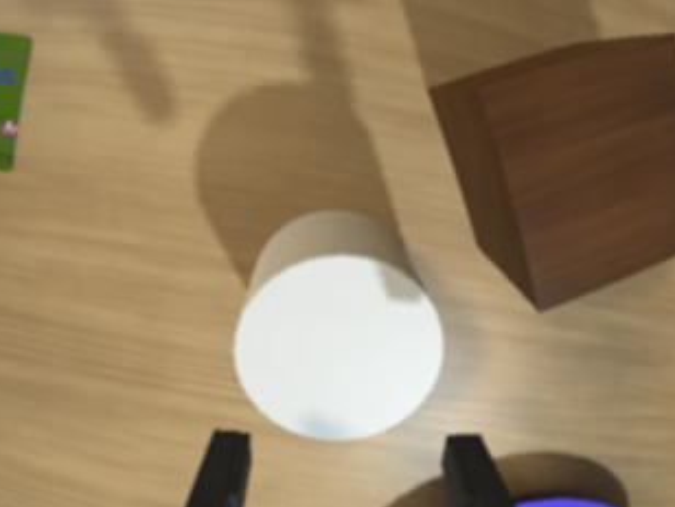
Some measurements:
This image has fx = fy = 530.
greater camera distance (the cube at <579, 163>, the cylinder at <336, 330>):
cylinder
the spot at pixel <12, 40> z distance from camera (cm):
16
nearer item, the spot at pixel <509, 88> vs the spot at pixel <126, 470>:
spot at pixel <509, 88>
depth to the spot at pixel <665, 358> (cm):
22
